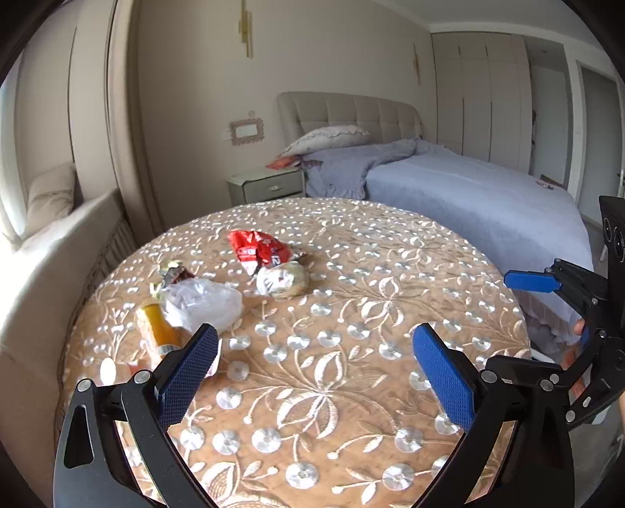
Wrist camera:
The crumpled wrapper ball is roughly 40 mm across.
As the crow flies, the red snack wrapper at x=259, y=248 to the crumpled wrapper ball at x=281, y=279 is 64 mm.
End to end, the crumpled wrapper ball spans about 66 mm.
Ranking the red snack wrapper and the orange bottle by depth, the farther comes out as the red snack wrapper.
